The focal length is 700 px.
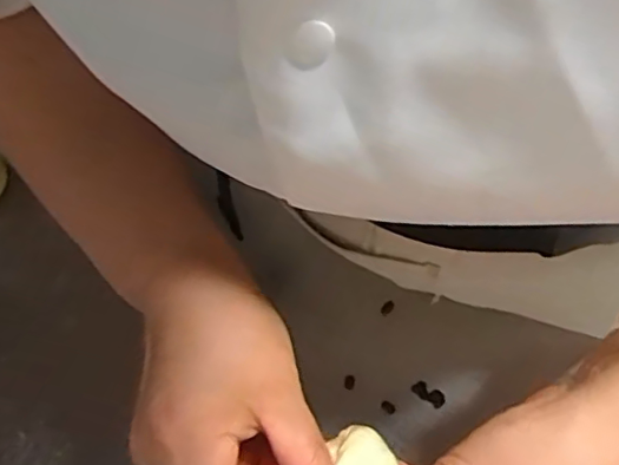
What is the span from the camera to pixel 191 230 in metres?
0.32

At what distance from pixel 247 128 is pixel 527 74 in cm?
8.7

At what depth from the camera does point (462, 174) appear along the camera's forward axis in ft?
0.69

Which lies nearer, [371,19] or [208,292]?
[371,19]

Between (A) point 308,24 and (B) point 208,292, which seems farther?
(B) point 208,292

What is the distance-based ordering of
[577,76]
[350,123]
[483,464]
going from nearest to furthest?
[577,76] < [350,123] < [483,464]

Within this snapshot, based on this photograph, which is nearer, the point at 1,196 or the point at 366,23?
the point at 366,23

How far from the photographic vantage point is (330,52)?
0.647 feet

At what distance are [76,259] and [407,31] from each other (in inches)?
16.91

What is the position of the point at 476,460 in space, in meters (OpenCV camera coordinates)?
(0.063, 0.086, 0.257)

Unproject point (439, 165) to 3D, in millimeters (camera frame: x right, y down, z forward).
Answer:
(40, -20, 209)

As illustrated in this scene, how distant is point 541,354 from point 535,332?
0.069 ft

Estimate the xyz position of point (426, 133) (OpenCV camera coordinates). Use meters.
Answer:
(0.035, -0.029, 0.202)

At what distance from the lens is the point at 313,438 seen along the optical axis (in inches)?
11.33

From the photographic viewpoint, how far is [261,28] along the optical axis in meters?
0.20

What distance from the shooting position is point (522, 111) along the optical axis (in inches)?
7.42

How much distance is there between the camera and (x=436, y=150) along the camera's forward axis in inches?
8.08

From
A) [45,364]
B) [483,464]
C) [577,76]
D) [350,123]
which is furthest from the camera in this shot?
[45,364]

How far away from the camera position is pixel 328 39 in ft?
0.64

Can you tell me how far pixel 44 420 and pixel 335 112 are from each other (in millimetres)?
389

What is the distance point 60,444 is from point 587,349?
0.39 m

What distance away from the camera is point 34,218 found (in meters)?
0.56

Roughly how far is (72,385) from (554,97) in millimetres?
431
